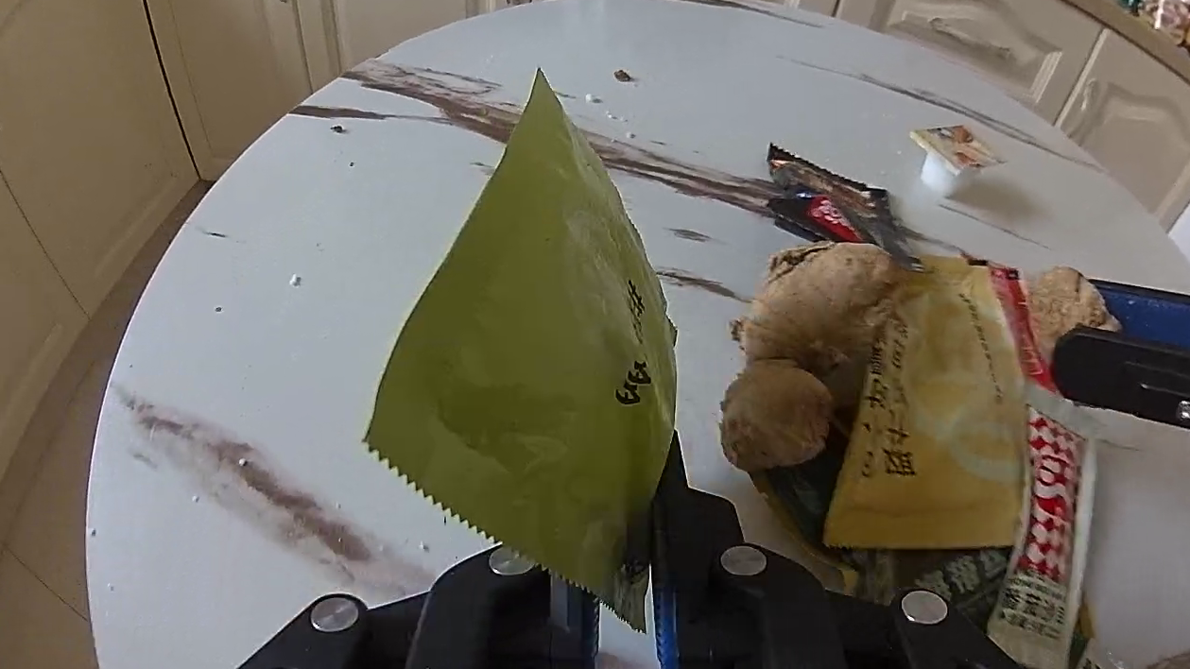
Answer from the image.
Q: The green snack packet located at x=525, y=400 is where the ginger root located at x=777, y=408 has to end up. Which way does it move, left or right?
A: Left
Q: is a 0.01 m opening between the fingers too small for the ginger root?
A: Yes
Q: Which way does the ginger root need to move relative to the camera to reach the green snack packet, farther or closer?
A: Closer
